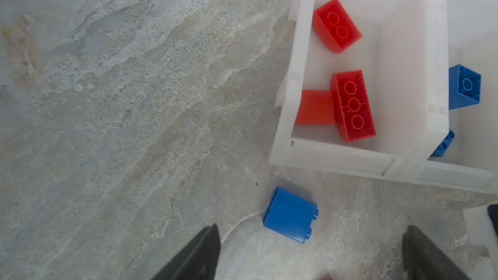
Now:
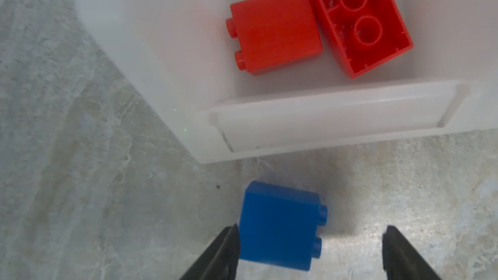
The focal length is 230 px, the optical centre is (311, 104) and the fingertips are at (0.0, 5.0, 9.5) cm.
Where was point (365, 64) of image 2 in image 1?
[354, 137]
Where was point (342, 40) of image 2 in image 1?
[345, 122]
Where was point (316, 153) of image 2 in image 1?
[318, 176]
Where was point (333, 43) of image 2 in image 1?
[339, 122]
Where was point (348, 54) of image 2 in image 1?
[347, 130]
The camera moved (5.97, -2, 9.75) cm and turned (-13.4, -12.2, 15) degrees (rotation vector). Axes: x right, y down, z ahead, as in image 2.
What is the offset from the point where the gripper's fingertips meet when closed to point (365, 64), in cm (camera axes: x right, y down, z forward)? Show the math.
Match in image 1: (354, 137)
Lens distortion: small
Corrected for the turn = (354, 137) rotated by (13.4, 12.2, -15) degrees = (408, 64)
Disparity in x = 408 − 365 = 43 px
Pixels from centre = 408 − 311 = 97 px
Depth = (focal length × move right − pixels from centre × move ahead) ÷ disparity = (230 × 5.97 − 97 × 9.75) ÷ 43 = (1373.1 − 945.75) ÷ 43 = 427.35 ÷ 43 = 9.9 cm
Right of the camera = (x − centre x) × depth ÷ focal length = (365 − 311) × 9.9 ÷ 230 = 2.3 cm
Down from the camera = (y − centre y) × depth ÷ focal length = (64 − 104) × 9.9 ÷ 230 = -1.7 cm
From the fingertips = (right, down, depth) − fingertips = (2.3, -1.7, 9.9) − (0.0, 5.0, 9.5) = (2.3, -6.7, 0.4) cm
Is that point where the fingertips would close? no
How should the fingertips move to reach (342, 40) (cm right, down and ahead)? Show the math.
Match in image 1: (345, 122)
Lens distortion: small
Corrected for the turn = (345, 122) rotated by (13.4, 12.2, -15) degrees = (395, 51)
Disparity in x = 395 − 342 = 53 px
Pixels from centre = 395 − 311 = 84 px
Depth = (focal length × move right − pixels from centre × move ahead) ÷ disparity = (230 × 5.97 − 84 × 9.75) ÷ 53 = (1373.1 − 819) ÷ 53 = 554.1 ÷ 53 = 10.5 cm
Right of the camera ≈ 1.4 cm
Down from the camera ≈ -2.7 cm
From the fingertips = (right, down, depth) − fingertips = (1.4, -2.7, 10.5) − (0.0, 5.0, 9.5) = (1.4, -7.7, 1.0) cm
Is that point where the fingertips would close? no
